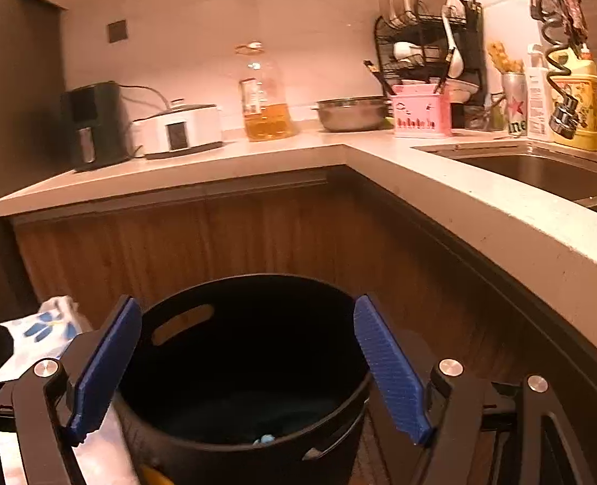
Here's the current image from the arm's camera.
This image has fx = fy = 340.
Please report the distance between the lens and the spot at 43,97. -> 91.1 cm
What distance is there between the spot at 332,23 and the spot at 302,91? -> 32.7 cm
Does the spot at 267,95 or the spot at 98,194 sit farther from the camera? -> The spot at 267,95
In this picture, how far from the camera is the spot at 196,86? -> 116.4 cm
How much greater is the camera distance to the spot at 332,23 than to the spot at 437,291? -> 70.9 cm
